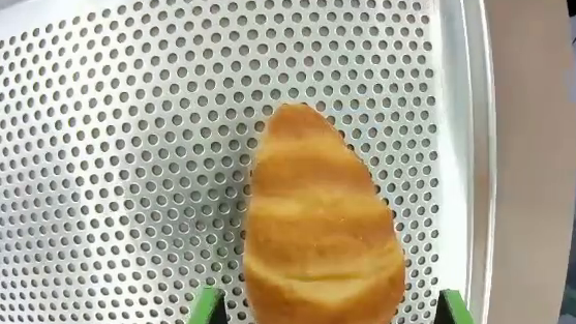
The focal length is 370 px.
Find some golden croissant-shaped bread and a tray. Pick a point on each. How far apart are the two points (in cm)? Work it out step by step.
Golden croissant-shaped bread: at (325, 262), depth ~ 13.2 cm
Tray: at (148, 60), depth ~ 14.5 cm
Difference in the image plane ~ 11.5 cm
Depth difference = 14.5 - 13.2 = 1.3 cm
Total distance = sqrt(difference in the image plane**2 + depth difference**2) = sqrt(11.5**2 + 1.3**2) = 11.6 cm
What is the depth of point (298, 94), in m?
0.164
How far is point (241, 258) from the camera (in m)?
0.171
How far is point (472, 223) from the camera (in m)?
0.194
